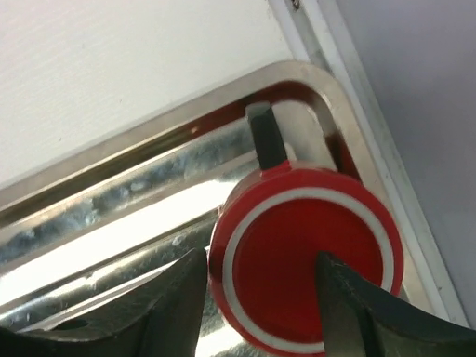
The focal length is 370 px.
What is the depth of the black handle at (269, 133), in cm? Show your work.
True size ≈ 1.2 cm
Edges: (253, 138), (279, 131)
Size in the image = √((279 − 253)² + (138 − 131)²) = 27 px
Distance = focal length × true size ÷ size in the image = 370 × 1.2 ÷ 27 = 16.4 cm
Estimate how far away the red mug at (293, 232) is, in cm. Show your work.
True size ≈ 7.5 cm
Edges: (223, 314), (345, 174)
Size in the image = √((345 − 223)² + (314 − 174)²) = 186 px
Distance = focal length × true size ÷ size in the image = 370 × 7.5 ÷ 186 = 14.9 cm
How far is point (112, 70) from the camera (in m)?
0.215
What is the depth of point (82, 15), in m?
0.210
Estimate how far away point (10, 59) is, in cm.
21.2
